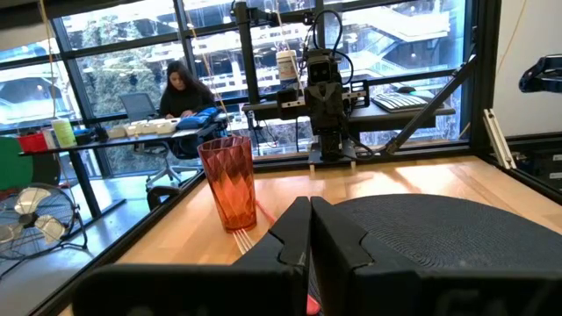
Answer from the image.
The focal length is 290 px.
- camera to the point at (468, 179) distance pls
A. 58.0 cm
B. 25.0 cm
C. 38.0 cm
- A
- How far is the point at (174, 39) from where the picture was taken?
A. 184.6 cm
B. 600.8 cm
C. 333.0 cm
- C
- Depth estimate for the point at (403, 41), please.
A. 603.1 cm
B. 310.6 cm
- B
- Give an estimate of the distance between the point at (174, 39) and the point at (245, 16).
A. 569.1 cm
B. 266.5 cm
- B
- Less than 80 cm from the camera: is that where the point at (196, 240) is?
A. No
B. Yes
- B
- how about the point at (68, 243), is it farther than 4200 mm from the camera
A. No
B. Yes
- A
